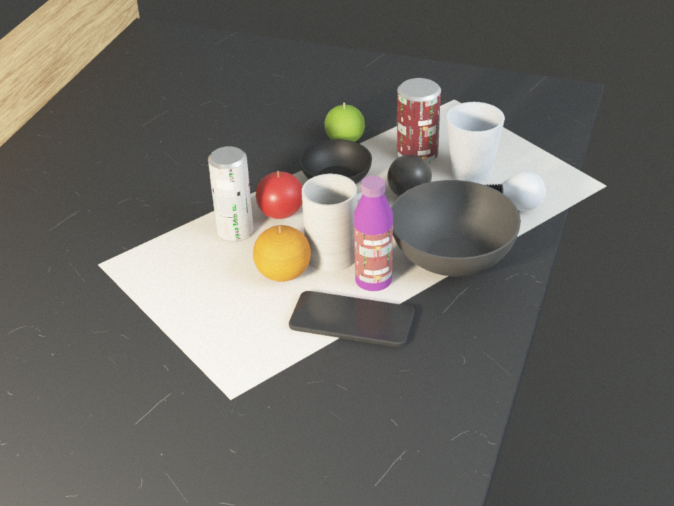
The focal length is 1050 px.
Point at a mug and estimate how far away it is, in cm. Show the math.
Pixel: (330, 221)
Edges: (332, 174), (332, 271)
Apparent span = 271 - 174 = 97 px
Physical span ≈ 13.4 cm
Distance = focal length · physical span / apparent span = 1050 · 13.4 / 97 = 145.1 cm
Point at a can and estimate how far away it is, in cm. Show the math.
Pixel: (231, 193)
Edges: (226, 147), (237, 241)
Apparent span = √((237 - 226)² + (241 - 147)²) = 95 px
Physical span ≈ 13.9 cm
Distance = focal length · physical span / apparent span = 1050 · 13.9 / 95 = 153.6 cm
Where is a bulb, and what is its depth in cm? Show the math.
Pixel: (523, 190)
Edges: (509, 198), (529, 171)
Apparent span = √((529 - 509)² + (198 - 171)²) = 34 px
Physical span ≈ 4.9 cm
Distance = focal length · physical span / apparent span = 1050 · 4.9 / 34 = 151.3 cm
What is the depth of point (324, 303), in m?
1.398
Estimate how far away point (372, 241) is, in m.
1.373
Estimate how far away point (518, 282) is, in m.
1.436
